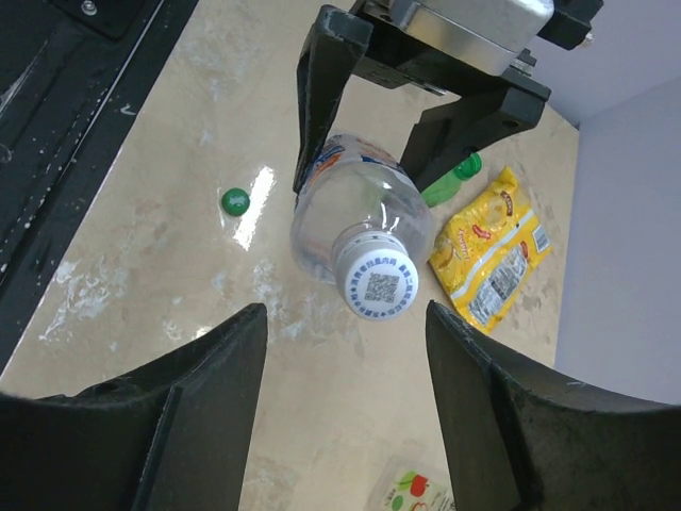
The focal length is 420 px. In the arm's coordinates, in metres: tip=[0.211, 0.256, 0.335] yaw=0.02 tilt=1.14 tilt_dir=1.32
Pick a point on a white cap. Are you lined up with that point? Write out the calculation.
White cap: pixel (377, 277)
Where the gripper would land if lowered straight down: (188, 331)
Gap right in the picture ≈ 0.011 m
Gap up in the picture ≈ 0.013 m
Picture right, in the arm's axes = (cos(yaw), sin(yaw)) = (cos(0.02), sin(0.02)) = (1.000, 0.020)
Picture up, in the arm's axes = (-sin(yaw), cos(yaw)) = (-0.020, 1.000)
Move = gap right · picture right + gap up · picture up = 0.011 · (1.000, 0.020) + 0.013 · (-0.020, 1.000) = (0.011, 0.013) m
Target = tip + move = (0.211, 0.256) + (0.011, 0.013) = (0.222, 0.269) m
Distance to move = √(0.011² + 0.013²) = 0.017 m
Lined up (within 0.02 m)? 0.017 < 0.02, so yes
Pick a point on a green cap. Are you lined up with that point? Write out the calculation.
Green cap: pixel (235, 201)
Where the gripper would land if lowered straight down: (188, 331)
Gap right in the picture ≈ 0.038 m
Gap up in the picture ≈ 0.142 m
Picture right, in the arm's axes = (cos(yaw), sin(yaw)) = (cos(0.02), sin(0.02)) = (1.000, 0.020)
Picture up, in the arm's axes = (-sin(yaw), cos(yaw)) = (-0.020, 1.000)
Move = gap right · picture right + gap up · picture up = 0.038 · (1.000, 0.020) + 0.142 · (-0.020, 1.000) = (0.035, 0.143) m
Target = tip + move = (0.211, 0.256) + (0.035, 0.143) = (0.246, 0.399) m
Distance to move = √(0.035² + 0.143²) = 0.147 m
Lined up (within 0.02 m)? 0.147 ≥ 0.02, so no
